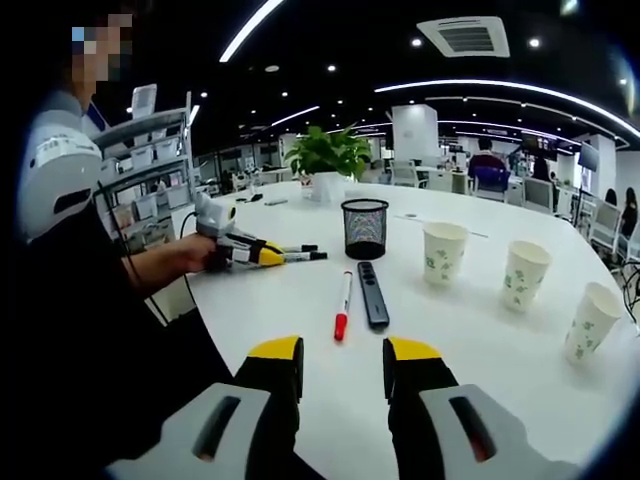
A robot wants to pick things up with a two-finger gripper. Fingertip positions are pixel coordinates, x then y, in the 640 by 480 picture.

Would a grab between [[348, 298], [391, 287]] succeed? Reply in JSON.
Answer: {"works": false, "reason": "blocked"}

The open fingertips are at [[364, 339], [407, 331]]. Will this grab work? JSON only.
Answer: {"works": false, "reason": "misses"}

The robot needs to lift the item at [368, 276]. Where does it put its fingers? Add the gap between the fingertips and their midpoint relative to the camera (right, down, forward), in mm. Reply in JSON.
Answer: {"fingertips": [[354, 293], [386, 291]], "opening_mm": 46, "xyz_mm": [49, 70, 293]}

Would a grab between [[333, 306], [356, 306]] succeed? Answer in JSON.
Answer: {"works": true}

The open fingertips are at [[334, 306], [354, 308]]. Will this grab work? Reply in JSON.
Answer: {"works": true}

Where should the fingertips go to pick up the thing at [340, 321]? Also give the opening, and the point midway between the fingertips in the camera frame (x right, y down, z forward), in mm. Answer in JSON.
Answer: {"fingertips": [[332, 304], [357, 304]], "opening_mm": 33, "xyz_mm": [12, 81, 273]}

